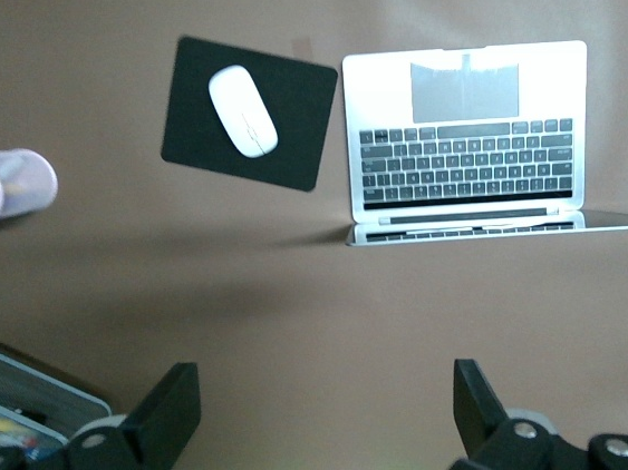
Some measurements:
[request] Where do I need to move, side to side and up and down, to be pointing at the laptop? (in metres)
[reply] 0.152 right, 0.118 up
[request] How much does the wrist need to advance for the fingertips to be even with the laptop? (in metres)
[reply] 0.397
